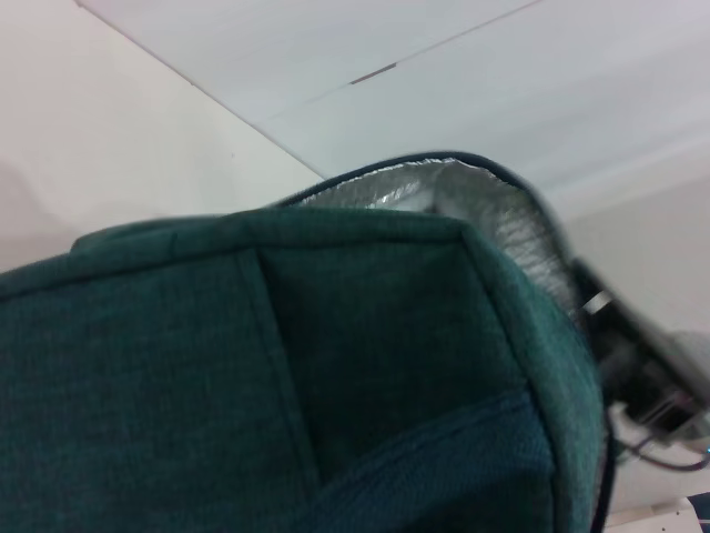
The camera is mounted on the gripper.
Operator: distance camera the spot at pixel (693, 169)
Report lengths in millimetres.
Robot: About 1292 mm.
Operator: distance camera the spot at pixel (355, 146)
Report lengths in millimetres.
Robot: About 754 mm.
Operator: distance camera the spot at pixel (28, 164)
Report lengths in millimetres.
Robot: About 328 mm.
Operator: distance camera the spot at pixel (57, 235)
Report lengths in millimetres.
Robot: About 330 mm.
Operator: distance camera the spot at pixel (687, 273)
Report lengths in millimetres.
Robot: About 1461 mm.
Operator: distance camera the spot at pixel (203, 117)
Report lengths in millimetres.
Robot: About 562 mm.
